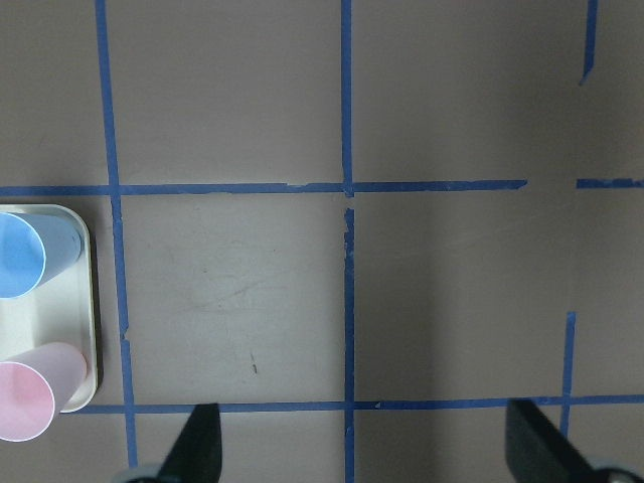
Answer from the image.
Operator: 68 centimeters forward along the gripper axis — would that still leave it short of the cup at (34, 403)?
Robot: no
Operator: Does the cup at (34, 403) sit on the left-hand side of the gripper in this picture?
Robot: yes
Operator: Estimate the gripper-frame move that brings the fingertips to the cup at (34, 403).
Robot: left: 30.7 centimeters, down: 13.7 centimeters, forward: 29.2 centimeters
